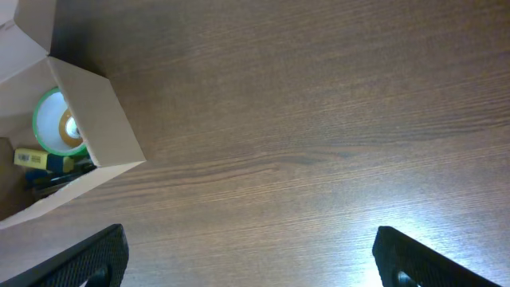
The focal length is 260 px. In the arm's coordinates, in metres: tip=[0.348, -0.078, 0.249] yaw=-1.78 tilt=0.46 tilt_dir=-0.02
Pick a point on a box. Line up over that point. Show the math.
Box: at (100, 119)
Going straight down, the gripper lands at: (271, 173)
Offset right in the image ≈ -0.209 m
Offset up in the image ≈ 0.068 m
Image right, in the arm's axes = (cos(yaw), sin(yaw)) = (cos(-1.78), sin(-1.78)) = (-0.208, -0.978)
Image up, in the arm's axes = (-sin(yaw), cos(yaw)) = (0.978, -0.208)
Move = offset right × image right + offset up × image up = -0.209 × (-0.208, -0.978) + 0.068 × (0.978, -0.208) = (0.110, 0.190) m
Goal = tip + move = (0.348, -0.078) + (0.110, 0.190) = (0.458, 0.112) m
Length of the move = √(0.110² + 0.190²) = 0.220 m
Lined up before moving (within 0.02 m)? 0.220 ≥ 0.02, so no
